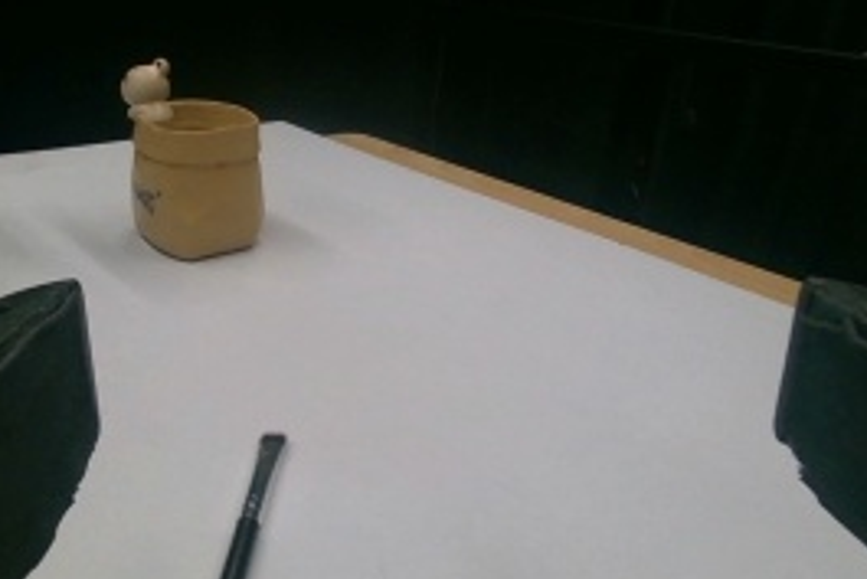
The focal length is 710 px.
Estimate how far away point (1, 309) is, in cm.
7.6
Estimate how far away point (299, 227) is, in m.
0.473
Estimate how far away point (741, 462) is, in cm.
27.3
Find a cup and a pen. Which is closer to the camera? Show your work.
Cup: pixel (197, 181), depth ≈ 39.2 cm
Pen: pixel (269, 443), depth ≈ 25.9 cm
Compare the depths: 25.9 < 39.2
Answer: pen
